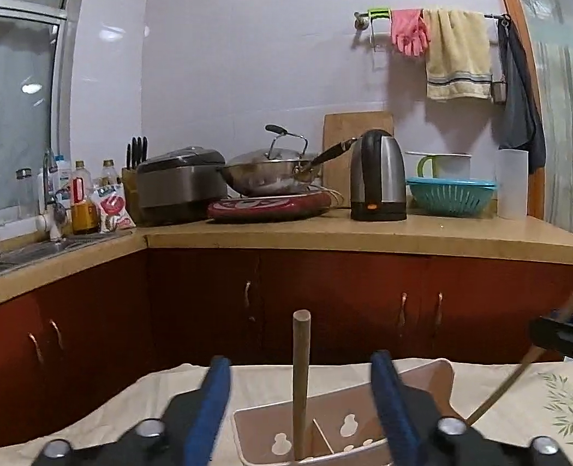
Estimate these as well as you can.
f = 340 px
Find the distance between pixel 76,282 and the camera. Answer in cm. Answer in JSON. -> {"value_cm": 66.5}
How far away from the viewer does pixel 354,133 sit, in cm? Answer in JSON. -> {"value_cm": 115.5}
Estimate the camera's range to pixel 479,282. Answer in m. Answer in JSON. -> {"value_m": 0.586}
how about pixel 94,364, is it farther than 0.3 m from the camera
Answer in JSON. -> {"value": true}
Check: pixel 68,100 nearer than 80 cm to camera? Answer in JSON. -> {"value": false}
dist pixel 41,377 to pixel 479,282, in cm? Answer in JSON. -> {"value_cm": 94.6}
